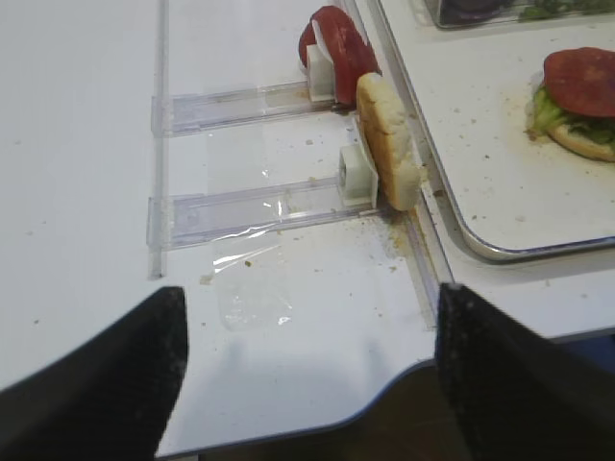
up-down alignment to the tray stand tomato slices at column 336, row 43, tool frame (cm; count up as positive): +5.6
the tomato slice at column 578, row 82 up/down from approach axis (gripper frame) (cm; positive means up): +3.1
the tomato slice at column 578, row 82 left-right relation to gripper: right
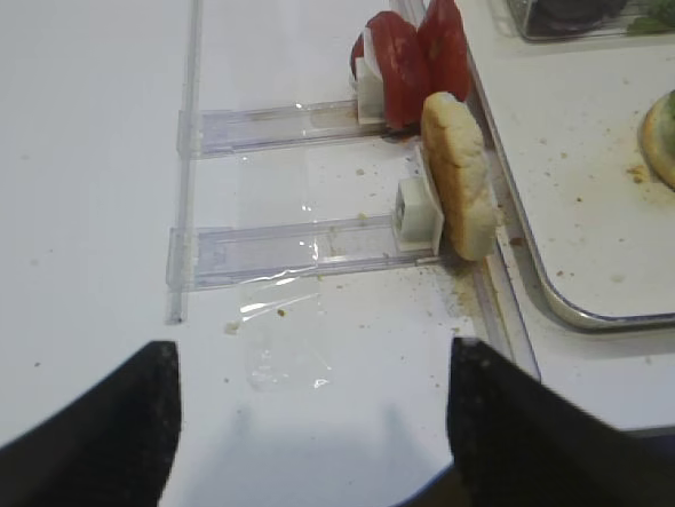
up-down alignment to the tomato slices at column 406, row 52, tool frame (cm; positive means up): +5.6
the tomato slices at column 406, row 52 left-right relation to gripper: right
